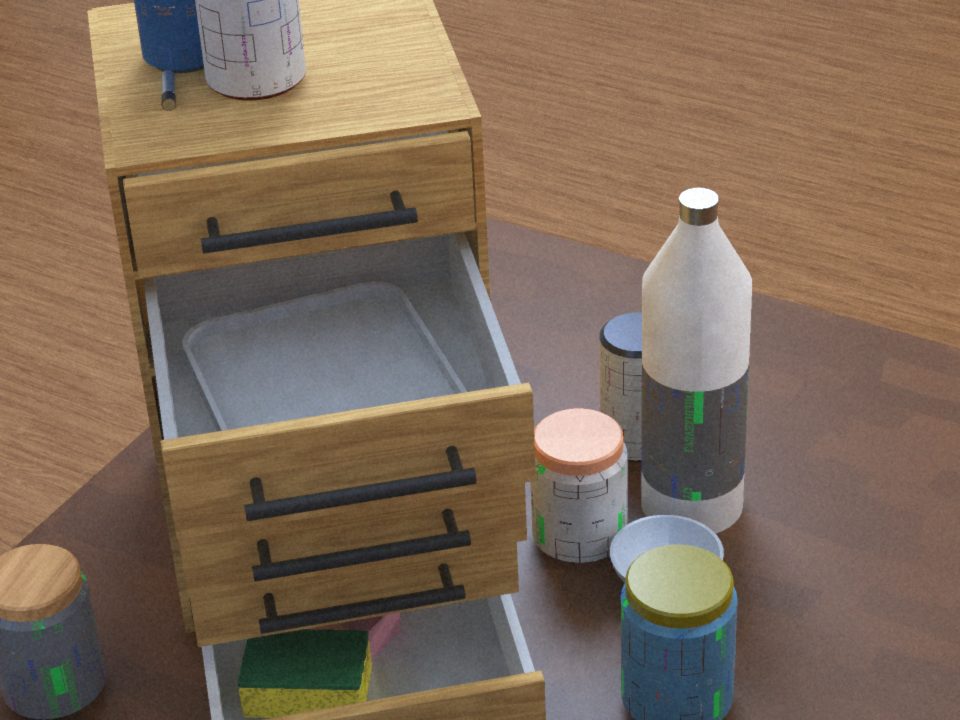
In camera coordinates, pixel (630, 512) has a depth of 180 cm.
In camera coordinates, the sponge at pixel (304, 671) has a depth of 159 cm.
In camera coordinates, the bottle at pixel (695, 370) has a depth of 166 cm.
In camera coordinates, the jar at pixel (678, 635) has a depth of 152 cm.
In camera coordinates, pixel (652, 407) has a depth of 171 cm.
